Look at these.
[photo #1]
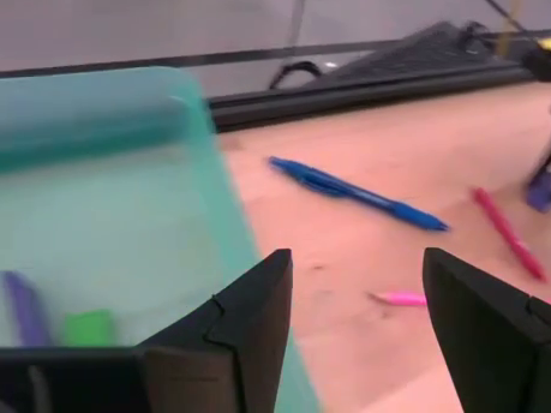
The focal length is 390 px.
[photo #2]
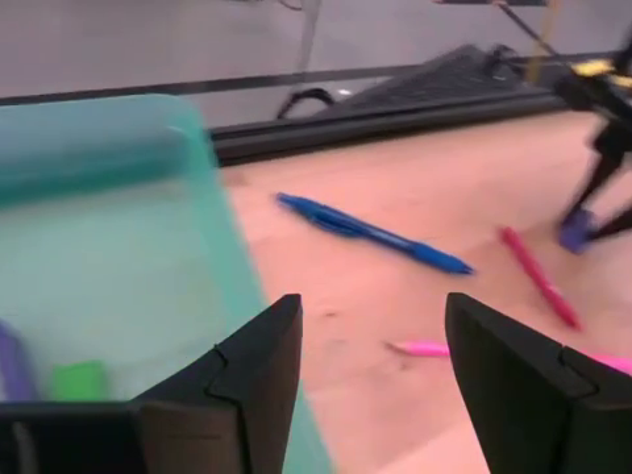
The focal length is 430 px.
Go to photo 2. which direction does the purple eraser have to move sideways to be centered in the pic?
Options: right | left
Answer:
right
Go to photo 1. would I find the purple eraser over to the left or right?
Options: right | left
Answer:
left
